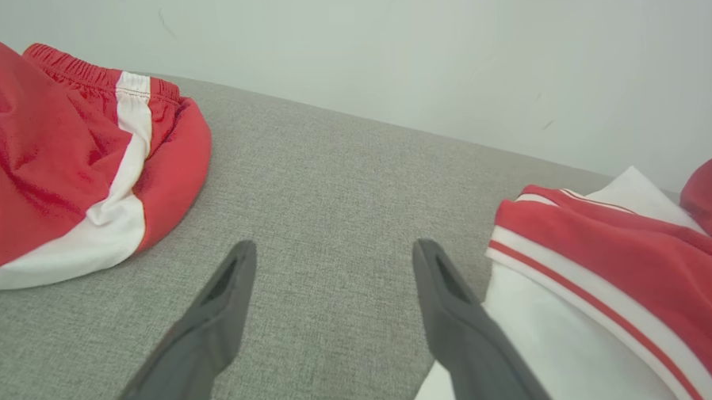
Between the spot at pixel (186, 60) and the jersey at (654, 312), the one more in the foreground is the jersey at (654, 312).
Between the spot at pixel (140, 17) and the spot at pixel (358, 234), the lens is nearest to the spot at pixel (358, 234).
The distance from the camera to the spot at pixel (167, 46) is 58 centimeters.
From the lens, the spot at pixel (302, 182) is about 28 centimeters away.
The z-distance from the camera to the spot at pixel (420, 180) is 32 centimeters.
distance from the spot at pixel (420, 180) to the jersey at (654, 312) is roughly 19 centimeters
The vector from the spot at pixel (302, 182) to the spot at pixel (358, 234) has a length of 7 centimeters.
